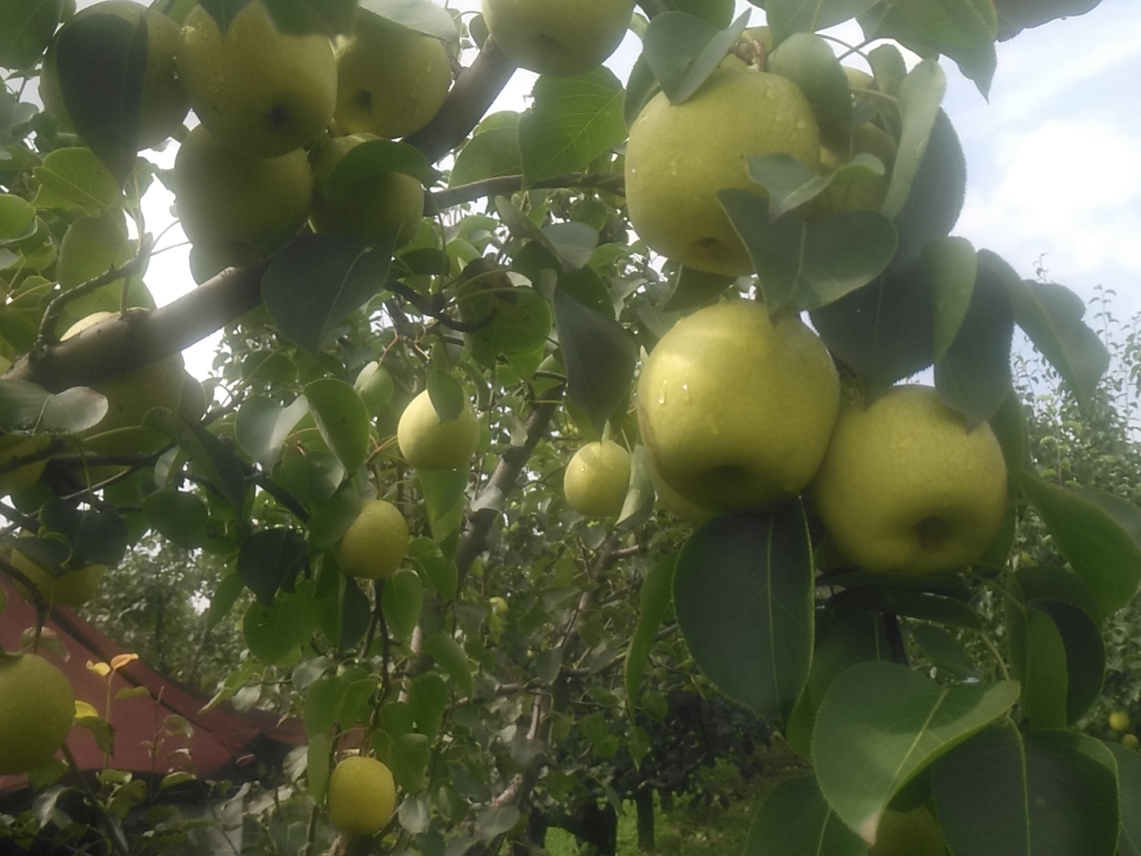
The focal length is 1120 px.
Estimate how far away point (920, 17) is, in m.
0.46
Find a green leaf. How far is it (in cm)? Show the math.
Location: (750, 606)
Edge pixels: (741, 513), (762, 716)
Size in pixels = sqrt((762 - 741)^2 + (716 - 513)^2) = 204 px
Real size ≈ 8.0 cm
Depth = focal length * real size / size in pixels = 1120 * 8.0 / 204 = 43.9 cm
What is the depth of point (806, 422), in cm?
45.6
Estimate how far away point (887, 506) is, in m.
0.44
